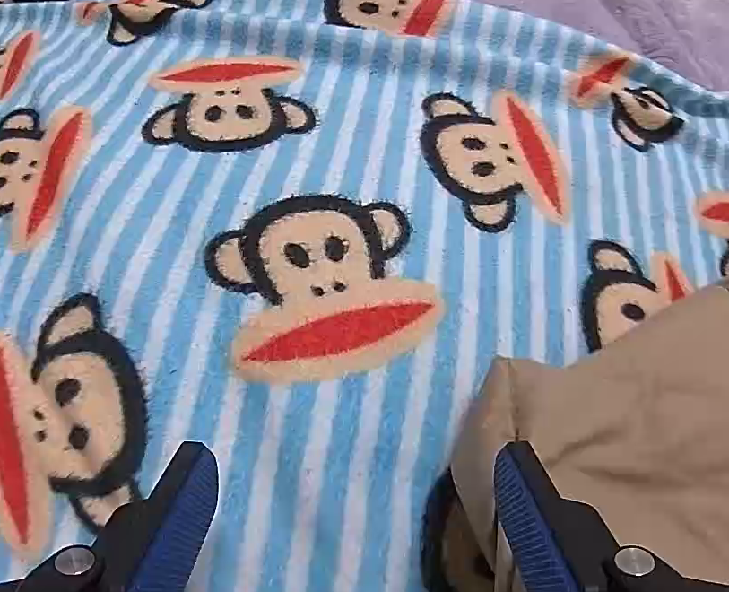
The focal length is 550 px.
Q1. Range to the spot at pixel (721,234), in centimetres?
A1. 24.4 cm

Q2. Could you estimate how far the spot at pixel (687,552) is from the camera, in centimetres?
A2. 12.7 cm

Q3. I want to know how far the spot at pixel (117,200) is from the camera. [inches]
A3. 7.8 in

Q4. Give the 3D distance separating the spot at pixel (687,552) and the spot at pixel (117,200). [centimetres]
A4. 23.1 cm

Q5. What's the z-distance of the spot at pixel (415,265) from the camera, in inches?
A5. 8.0 in

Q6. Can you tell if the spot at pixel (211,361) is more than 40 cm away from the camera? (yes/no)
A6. no

